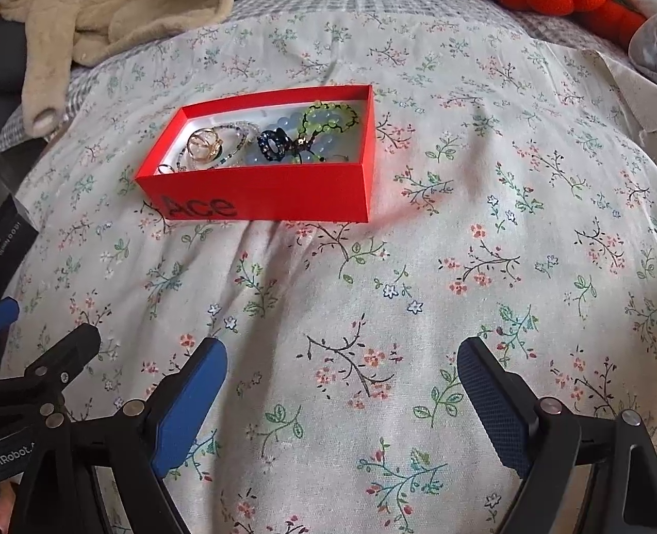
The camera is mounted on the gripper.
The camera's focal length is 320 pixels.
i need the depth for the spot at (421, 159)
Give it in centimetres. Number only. 24.3
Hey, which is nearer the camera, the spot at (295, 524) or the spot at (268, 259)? spot at (295, 524)
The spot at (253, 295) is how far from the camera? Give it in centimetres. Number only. 21.0
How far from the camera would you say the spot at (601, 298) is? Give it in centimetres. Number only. 16.3
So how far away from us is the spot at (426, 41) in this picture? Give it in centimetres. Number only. 34.6
